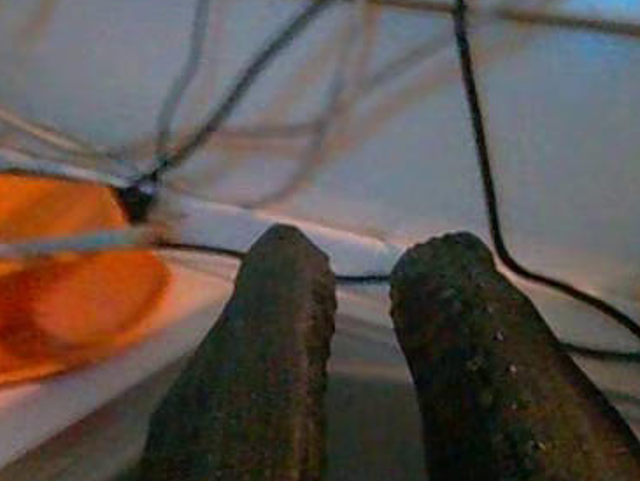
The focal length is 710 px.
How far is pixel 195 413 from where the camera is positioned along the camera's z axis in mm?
66

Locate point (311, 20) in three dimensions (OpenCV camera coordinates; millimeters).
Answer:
(-6, -144, 451)

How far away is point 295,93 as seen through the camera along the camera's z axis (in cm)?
46.5

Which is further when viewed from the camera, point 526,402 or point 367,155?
point 367,155

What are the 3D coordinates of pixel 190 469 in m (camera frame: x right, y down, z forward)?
(-0.011, 0.020, 0.061)

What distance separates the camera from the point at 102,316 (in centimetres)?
36.5

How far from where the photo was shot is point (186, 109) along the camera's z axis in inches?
19.57

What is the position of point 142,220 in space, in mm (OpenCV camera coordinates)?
(-127, -15, 501)

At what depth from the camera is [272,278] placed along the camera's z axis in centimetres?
8.5

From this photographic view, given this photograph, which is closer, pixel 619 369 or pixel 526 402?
pixel 526 402

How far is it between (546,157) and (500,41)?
0.241ft

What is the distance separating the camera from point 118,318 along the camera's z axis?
0.365 m

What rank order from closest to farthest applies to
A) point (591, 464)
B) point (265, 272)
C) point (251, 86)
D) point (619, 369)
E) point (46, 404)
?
1. point (591, 464)
2. point (265, 272)
3. point (46, 404)
4. point (619, 369)
5. point (251, 86)

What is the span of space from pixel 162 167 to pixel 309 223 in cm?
11.6

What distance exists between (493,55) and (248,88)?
166 mm

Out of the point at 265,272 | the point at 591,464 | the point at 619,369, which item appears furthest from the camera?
the point at 619,369

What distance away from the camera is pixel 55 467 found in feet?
0.879

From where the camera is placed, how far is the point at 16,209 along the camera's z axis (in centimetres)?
41.6

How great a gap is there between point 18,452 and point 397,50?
12.00 inches

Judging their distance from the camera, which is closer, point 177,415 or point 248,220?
point 177,415

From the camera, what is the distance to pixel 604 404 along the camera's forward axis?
0.069 meters

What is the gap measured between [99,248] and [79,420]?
0.250 feet

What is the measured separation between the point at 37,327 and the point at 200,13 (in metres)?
0.249
